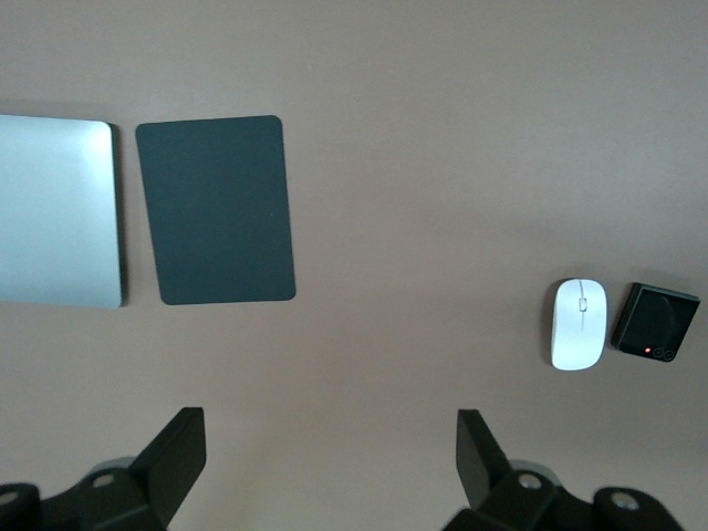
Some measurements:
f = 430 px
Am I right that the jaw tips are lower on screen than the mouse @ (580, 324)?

yes

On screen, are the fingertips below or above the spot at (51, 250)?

below

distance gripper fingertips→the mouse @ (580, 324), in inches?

16.3in

